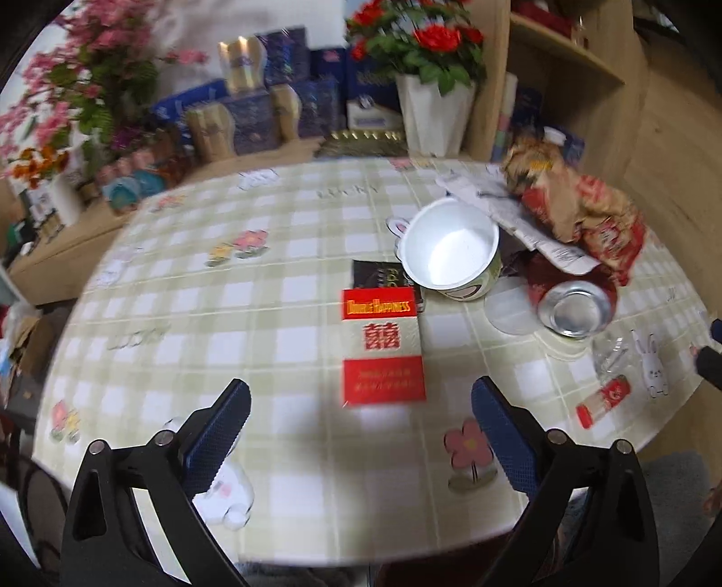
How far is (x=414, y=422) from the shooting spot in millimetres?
187

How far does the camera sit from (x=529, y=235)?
0.17 meters

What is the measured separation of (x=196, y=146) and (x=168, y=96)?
22.5cm

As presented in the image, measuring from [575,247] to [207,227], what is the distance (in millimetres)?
434

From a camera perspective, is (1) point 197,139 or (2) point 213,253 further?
(1) point 197,139

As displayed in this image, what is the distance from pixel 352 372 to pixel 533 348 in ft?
0.56

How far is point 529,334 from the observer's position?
0.750 feet

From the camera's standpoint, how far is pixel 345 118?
0.65 m

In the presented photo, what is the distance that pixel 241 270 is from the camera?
290 millimetres

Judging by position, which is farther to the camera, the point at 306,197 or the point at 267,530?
the point at 306,197

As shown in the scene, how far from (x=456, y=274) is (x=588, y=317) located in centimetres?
11.9

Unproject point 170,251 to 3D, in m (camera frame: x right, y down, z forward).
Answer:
(-0.266, -0.068, 0.322)

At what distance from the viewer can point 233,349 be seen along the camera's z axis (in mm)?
227

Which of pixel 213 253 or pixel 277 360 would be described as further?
pixel 213 253

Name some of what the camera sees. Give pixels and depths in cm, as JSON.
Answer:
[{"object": "tipped white cup", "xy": [451, 254], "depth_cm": 22.9}, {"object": "crushed can", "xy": [576, 307], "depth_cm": 16.7}]

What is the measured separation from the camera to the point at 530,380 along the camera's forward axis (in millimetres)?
201

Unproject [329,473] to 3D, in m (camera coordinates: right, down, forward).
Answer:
(-0.021, 0.119, 0.164)

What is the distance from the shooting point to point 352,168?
44.7 centimetres
